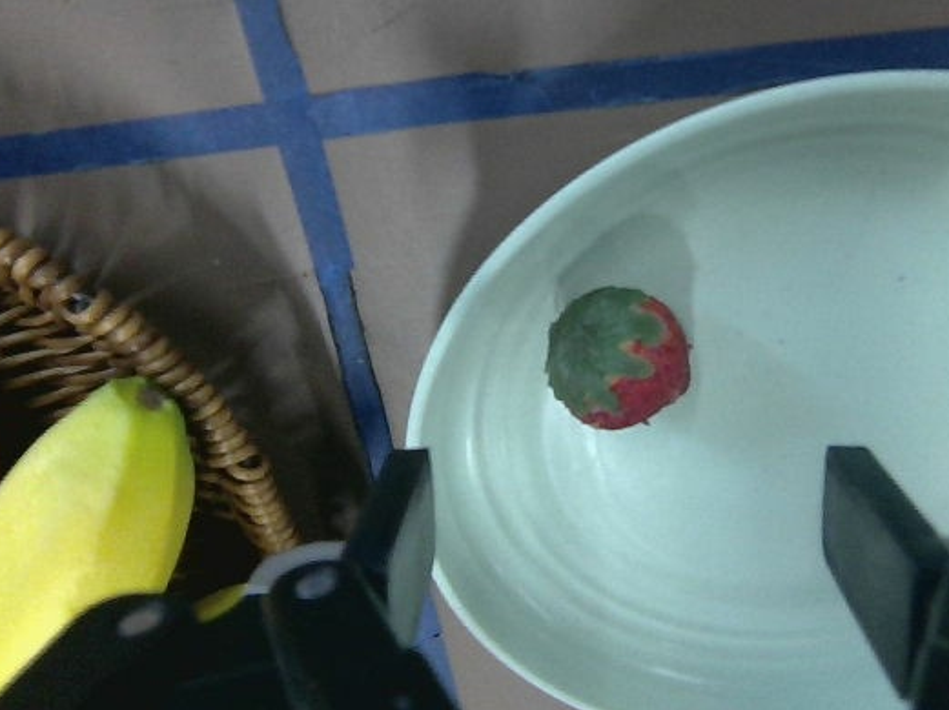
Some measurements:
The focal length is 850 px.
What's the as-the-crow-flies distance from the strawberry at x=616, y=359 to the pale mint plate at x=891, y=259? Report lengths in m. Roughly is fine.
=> Somewhere around 0.07 meters.
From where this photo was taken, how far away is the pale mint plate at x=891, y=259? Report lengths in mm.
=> Maybe 190 millimeters.
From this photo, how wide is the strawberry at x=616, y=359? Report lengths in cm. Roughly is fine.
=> About 3 centimeters.
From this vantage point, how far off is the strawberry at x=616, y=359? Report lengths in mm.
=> About 176 millimeters from the camera.
